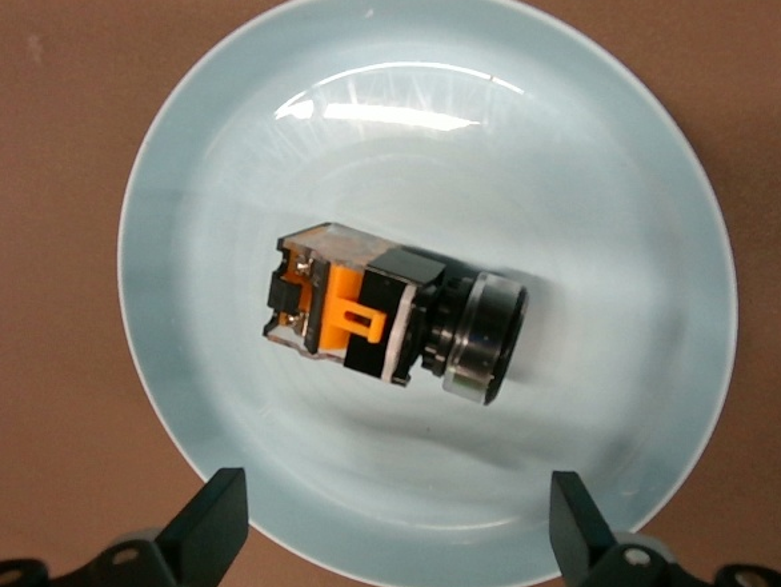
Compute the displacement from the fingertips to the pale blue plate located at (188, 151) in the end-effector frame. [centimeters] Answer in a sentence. Go 6.4 cm to the left, 10.9 cm up and 0.3 cm forward.
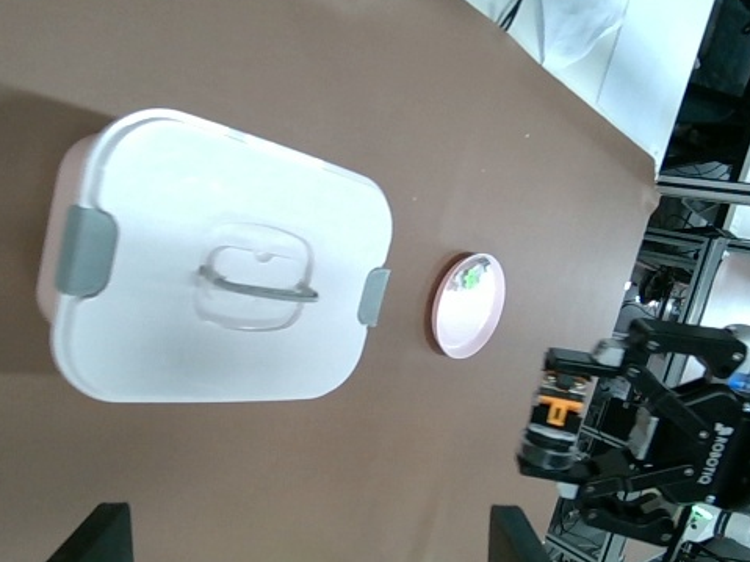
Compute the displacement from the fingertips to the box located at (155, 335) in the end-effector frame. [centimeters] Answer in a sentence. Go 14.9 cm to the left, 1.0 cm up and 33.7 cm forward.
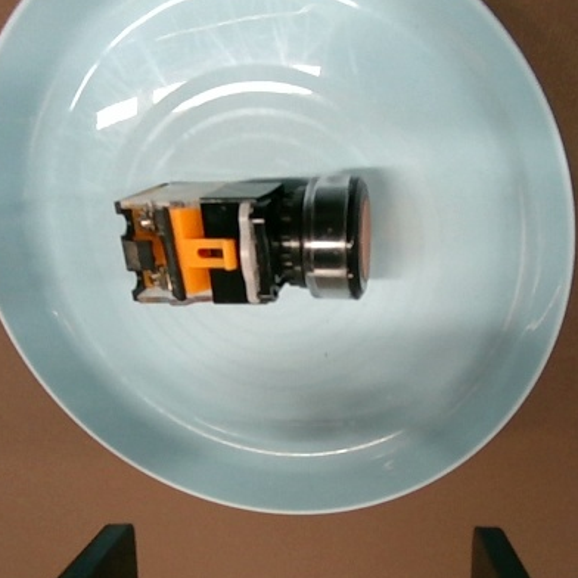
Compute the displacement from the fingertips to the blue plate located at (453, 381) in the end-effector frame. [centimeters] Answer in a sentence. Go 4.9 cm to the right, 4.6 cm up and 3.4 cm forward.
